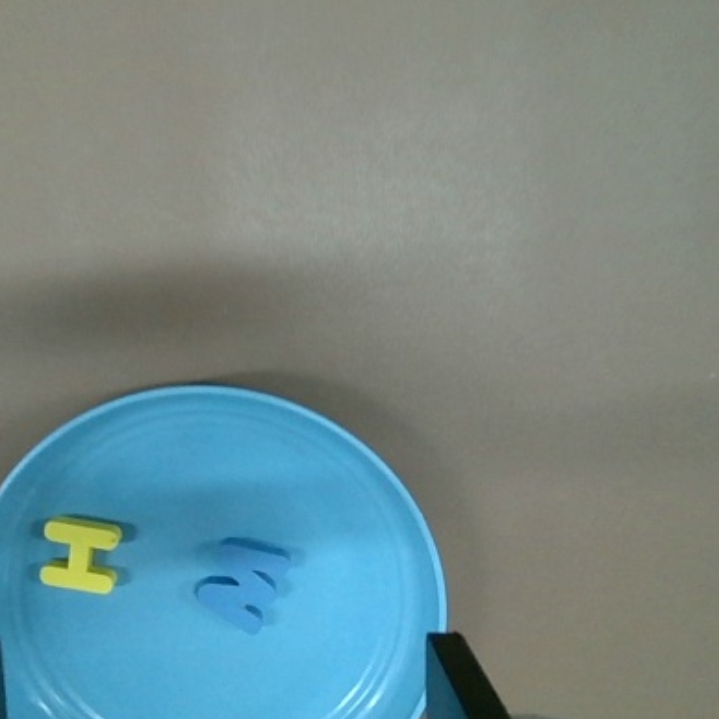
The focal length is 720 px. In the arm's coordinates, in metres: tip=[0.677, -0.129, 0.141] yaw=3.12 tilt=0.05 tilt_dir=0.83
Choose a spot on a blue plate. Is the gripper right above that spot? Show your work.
Blue plate: at (171, 714)
Where the gripper would land: (245, 475)
Offset right in the image ≈ -0.035 m
Offset up in the image ≈ -0.111 m
Image right, in the arm's axes = (cos(yaw), sin(yaw)) = (cos(3.12), sin(3.12)) = (-1.000, 0.022)
Image up, in the arm's axes = (-sin(yaw), cos(yaw)) = (-0.022, -1.000)
Move = offset right × image right + offset up × image up = -0.035 × (-1.000, 0.022) + (-0.111) × (-0.022, -1.000) = (0.037, 0.110) m
Target = tip + move = (0.677, -0.129) + (0.037, 0.110) = (0.714, -0.019) m
Distance to move = √(0.037² + 0.110²) = 0.116 m
Lined up (within 0.02 m)? 0.116 ≥ 0.02, so no
